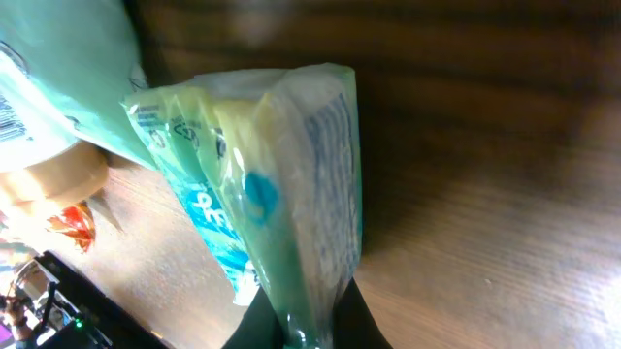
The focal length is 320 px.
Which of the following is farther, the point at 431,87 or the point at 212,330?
the point at 212,330

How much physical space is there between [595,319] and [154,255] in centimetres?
22.0

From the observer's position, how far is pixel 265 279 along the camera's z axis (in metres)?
0.064

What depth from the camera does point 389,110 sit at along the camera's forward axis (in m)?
0.069

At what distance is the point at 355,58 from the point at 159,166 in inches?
1.99

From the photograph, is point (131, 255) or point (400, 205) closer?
point (400, 205)

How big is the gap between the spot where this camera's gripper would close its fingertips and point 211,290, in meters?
0.111

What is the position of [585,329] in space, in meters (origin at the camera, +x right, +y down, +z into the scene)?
(0.060, 0.034, 0.068)

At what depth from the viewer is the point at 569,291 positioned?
0.066 metres

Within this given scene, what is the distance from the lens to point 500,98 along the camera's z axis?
0.056m

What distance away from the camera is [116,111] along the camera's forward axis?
0.282 ft

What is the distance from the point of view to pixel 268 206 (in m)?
0.055

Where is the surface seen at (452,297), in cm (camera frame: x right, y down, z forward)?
(3.9, 3.3, 8.4)

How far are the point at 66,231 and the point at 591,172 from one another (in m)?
0.277

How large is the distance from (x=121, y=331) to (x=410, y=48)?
1.528 ft

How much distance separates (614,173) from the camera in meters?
0.052

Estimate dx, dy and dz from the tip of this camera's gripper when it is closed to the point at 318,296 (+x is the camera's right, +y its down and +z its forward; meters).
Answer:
(0.003, -0.009, -0.029)

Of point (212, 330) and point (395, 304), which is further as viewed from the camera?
point (212, 330)

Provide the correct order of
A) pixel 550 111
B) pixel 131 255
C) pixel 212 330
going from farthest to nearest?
pixel 131 255
pixel 212 330
pixel 550 111

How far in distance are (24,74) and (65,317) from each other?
495mm

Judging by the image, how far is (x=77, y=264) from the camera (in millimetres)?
411

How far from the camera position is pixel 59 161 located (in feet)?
0.454

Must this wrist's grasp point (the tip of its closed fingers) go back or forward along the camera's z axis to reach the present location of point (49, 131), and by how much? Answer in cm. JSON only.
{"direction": "forward", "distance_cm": 3.6}

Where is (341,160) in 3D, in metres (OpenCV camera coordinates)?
(0.007, -0.003, 0.065)

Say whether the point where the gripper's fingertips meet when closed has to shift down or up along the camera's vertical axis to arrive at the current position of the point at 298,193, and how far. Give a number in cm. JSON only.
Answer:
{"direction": "up", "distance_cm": 3.1}

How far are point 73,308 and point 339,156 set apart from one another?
51.1cm

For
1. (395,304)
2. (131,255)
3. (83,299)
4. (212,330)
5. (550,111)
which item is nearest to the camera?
(550,111)
